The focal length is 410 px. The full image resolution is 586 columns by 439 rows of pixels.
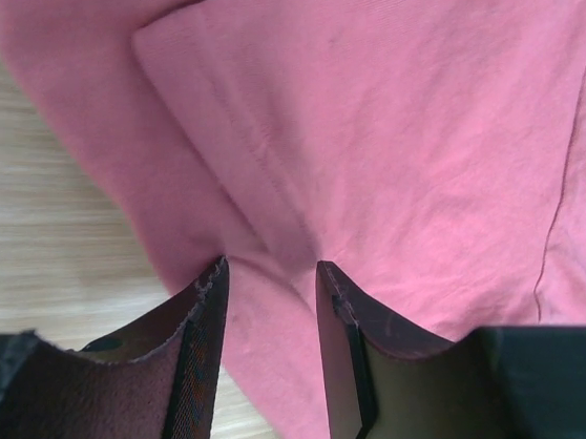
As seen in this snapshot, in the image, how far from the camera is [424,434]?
0.170 feet

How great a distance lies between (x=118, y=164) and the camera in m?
0.122

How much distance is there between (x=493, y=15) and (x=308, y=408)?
19.2 cm

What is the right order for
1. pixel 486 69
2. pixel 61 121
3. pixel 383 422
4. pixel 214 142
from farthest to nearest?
pixel 486 69
pixel 214 142
pixel 61 121
pixel 383 422

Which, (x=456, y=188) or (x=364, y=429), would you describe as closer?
(x=364, y=429)

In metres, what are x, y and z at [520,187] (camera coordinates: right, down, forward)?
(0.113, -0.016, 0.205)

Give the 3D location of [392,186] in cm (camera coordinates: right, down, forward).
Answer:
(4.1, -1.4, 17.1)

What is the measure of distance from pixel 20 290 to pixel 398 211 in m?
0.142

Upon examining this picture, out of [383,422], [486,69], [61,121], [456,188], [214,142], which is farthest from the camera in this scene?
[456,188]

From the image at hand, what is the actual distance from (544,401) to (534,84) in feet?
0.615

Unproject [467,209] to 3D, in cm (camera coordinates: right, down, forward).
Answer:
(8.3, -0.5, 19.6)

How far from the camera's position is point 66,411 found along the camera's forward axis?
0.040 meters

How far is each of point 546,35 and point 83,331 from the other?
0.214 m

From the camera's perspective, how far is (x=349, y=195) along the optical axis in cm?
16.3

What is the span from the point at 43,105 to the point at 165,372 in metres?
0.085

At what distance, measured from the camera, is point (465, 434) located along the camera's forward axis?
4.2cm

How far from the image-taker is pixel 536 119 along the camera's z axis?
0.622ft

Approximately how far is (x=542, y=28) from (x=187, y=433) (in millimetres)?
194

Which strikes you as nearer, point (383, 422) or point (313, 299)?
point (383, 422)

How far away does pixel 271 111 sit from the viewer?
0.136m

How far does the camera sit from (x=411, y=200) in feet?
0.585

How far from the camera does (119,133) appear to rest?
119 millimetres

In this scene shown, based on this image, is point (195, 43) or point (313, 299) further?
point (313, 299)
